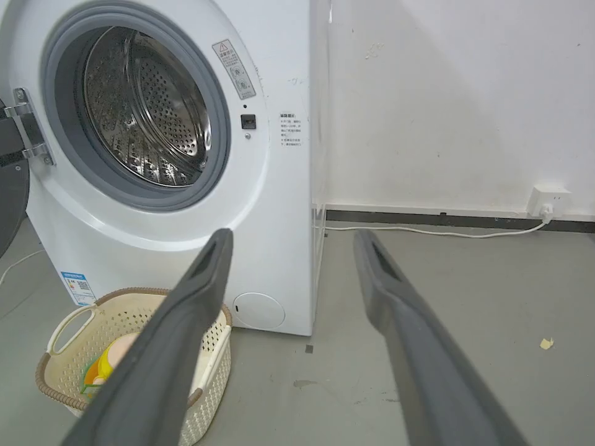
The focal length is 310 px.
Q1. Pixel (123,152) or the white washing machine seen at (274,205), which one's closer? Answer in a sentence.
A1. The nearer to the camera, of the white washing machine seen at (274,205) and pixel (123,152), is the white washing machine seen at (274,205).

